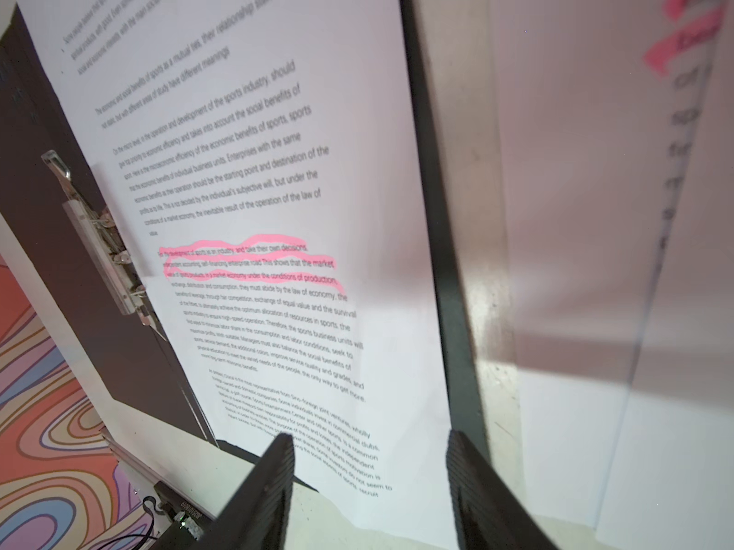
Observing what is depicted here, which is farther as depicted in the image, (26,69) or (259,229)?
(26,69)

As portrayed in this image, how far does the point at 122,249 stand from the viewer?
0.21m

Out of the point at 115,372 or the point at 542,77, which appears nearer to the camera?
the point at 542,77

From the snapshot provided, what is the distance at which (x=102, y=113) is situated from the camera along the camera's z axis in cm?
16.4

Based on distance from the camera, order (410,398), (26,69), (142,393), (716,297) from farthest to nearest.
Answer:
(142,393)
(26,69)
(410,398)
(716,297)

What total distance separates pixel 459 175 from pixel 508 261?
0.03 m

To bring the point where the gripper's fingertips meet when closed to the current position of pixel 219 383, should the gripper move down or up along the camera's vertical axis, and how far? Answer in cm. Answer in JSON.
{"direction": "down", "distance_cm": 2.4}

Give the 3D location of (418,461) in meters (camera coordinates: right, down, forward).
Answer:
(0.024, 0.083, 0.146)

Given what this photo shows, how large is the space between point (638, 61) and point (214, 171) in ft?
0.47

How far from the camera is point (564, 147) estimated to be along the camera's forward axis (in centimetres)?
7.5

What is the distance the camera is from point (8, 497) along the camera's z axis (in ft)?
1.63

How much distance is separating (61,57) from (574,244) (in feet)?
0.83

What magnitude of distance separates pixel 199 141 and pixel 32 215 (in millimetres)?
290

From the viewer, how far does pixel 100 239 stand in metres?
0.19

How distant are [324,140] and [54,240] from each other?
0.33 m

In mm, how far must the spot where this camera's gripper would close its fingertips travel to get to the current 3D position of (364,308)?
48

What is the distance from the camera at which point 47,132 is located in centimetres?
20.6

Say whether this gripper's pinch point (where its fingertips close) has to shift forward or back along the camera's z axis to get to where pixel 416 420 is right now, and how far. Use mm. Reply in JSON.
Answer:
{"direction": "forward", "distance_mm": 42}

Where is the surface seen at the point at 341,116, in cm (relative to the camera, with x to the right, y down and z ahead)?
(-0.8, -4.7, 9.8)

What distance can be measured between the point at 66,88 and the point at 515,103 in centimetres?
23.4

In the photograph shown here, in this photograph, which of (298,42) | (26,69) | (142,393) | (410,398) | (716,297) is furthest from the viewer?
(142,393)

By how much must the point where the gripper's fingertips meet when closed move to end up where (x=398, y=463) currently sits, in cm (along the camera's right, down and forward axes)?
(1.7, 3.8, 5.9)

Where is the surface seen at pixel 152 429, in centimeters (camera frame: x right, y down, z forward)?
(-26.5, 17.9, 38.3)

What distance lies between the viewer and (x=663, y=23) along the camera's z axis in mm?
60

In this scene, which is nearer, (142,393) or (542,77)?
(542,77)

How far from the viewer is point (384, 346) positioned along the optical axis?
128mm

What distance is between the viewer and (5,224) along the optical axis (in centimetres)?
36.0
